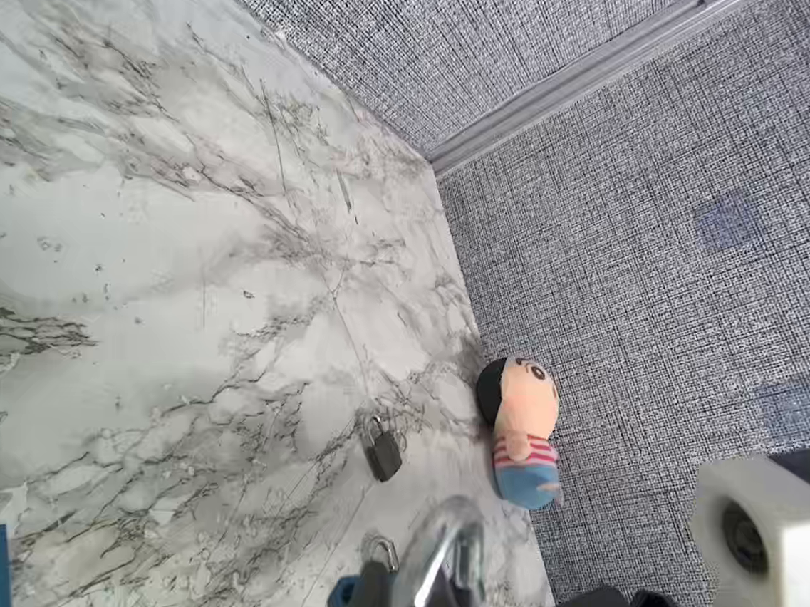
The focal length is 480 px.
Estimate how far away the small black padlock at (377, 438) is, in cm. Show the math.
True span ≈ 4.8 cm
Opposite edges: (369, 419), (392, 475)
Span in the image = √((392 - 369)² + (475 - 419)²) = 61 px
Distance = focal length · true span / span in the image = 480 · 4.8 / 61 = 37.8 cm
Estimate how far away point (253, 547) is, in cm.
27.2
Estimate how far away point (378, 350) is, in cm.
45.9
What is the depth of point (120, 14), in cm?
31.8
